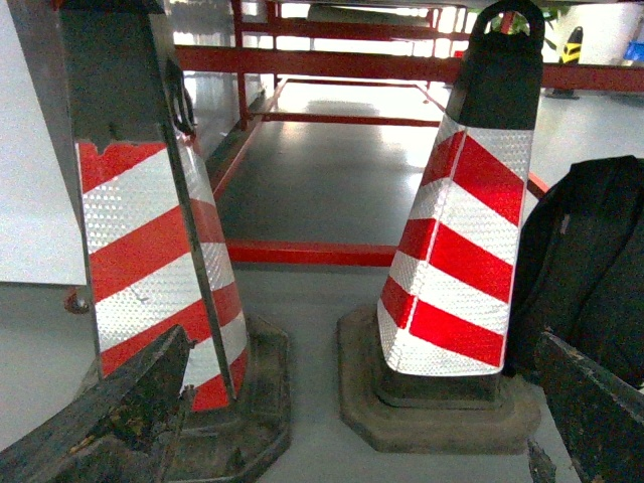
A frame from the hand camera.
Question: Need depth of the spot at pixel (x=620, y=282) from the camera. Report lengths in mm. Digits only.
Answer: 703

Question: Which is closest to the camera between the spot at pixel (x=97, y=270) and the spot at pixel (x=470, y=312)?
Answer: spot at pixel (x=97, y=270)

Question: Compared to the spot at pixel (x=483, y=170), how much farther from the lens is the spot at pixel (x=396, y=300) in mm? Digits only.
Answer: 146

